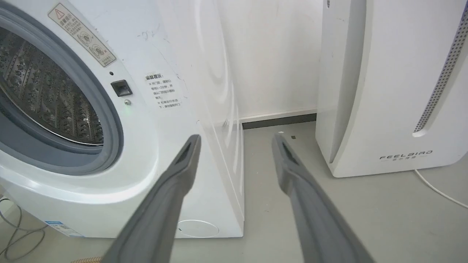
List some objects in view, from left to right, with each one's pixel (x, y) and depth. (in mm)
- white washing machine: [98, 99], 261 mm
- white air purifier: [393, 91], 372 mm

